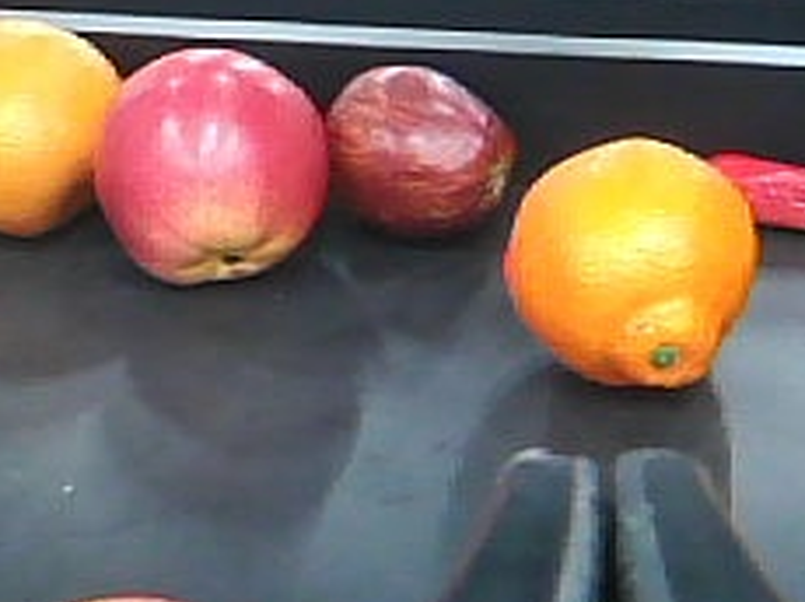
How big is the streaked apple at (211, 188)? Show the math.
Real span ≈ 9.5 cm
Edges: (211, 47), (211, 281)
Span in the image = 281 - 47 = 234 px
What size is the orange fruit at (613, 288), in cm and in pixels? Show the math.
Real span ≈ 8.9 cm
Edges: (573, 369), (683, 150)
Span in the image = √((683 - 573)² + (369 - 150)²) = 245 px
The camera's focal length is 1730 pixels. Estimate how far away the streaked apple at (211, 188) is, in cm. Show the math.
Depth = focal length · real span / span in the image = 1730 · 9.5 / 234 = 70.2 cm
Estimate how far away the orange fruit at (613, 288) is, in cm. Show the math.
Depth = focal length · real span / span in the image = 1730 · 8.9 / 245 = 62.8 cm
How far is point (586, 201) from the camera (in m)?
0.619
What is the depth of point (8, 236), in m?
0.754
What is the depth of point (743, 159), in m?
0.776
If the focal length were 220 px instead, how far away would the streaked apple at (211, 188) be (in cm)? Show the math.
Depth = focal length · real span / span in the image = 220 · 9.5 / 234 = 8.9 cm
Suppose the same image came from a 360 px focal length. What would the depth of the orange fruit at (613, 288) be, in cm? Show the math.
Depth = focal length · real span / span in the image = 360 · 8.9 / 245 = 13.1 cm
